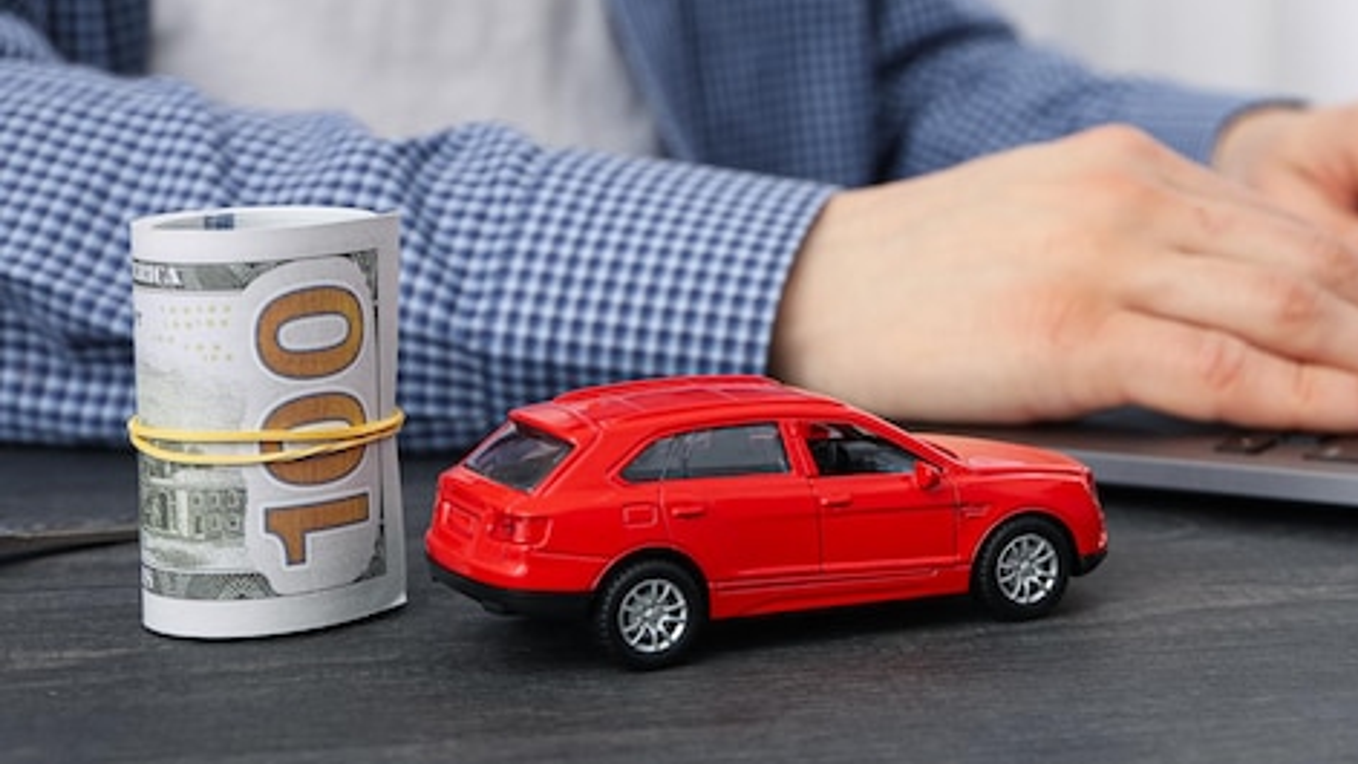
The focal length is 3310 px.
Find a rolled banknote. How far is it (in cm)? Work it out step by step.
Pixel: (269, 416)
Edge pixels: (269, 209), (269, 629)
Span in the image = 629 - 209 = 420 px
Actual span ≈ 6.5 cm
Distance from the camera = focal length · actual span / span in the image = 3310 · 6.5 / 420 = 51.2 cm
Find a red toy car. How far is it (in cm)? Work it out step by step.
Pixel: (751, 511)
Edge pixels: (433, 511), (1102, 517)
Span in the image = √((1102 - 433)² + (517 - 511)²) = 669 px
Actual span ≈ 10.2 cm
Distance from the camera = focal length · actual span / span in the image = 3310 · 10.2 / 669 = 50.5 cm
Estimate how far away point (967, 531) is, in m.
0.51
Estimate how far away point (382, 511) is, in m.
0.53
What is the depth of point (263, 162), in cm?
69.4
